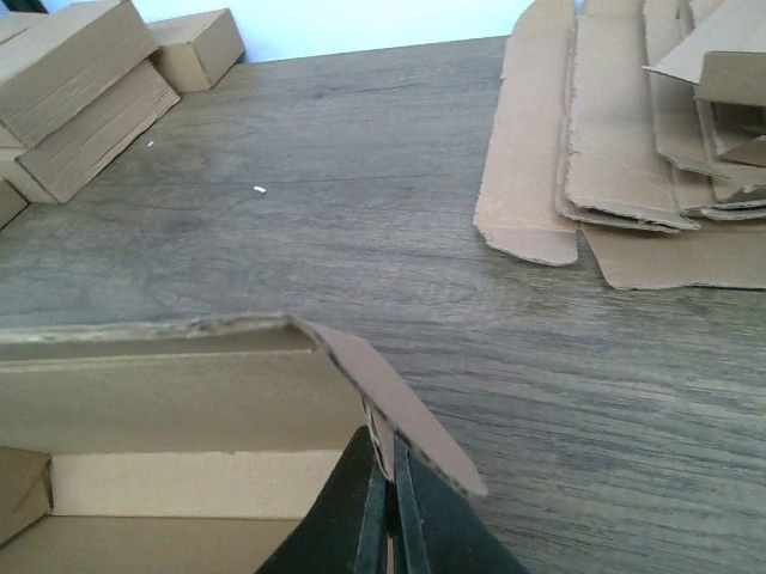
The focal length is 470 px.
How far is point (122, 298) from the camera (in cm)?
32.0
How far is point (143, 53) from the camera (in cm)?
48.2
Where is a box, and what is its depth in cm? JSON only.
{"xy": [200, 44], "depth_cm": 50.7}
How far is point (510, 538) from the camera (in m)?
0.176
